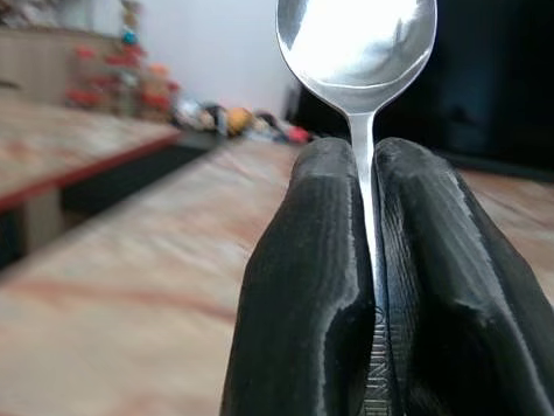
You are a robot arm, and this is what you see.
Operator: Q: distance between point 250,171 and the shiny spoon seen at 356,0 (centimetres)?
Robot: 67.4 cm.
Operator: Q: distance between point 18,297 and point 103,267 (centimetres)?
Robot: 7.2 cm.
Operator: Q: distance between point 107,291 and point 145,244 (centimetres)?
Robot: 9.1 cm.
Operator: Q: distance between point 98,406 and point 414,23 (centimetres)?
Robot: 25.2 cm.
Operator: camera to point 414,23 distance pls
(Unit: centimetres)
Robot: 11.0 cm.
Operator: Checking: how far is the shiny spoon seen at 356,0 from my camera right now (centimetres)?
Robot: 11.1 cm.
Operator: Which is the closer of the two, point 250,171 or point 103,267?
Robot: Point 103,267.
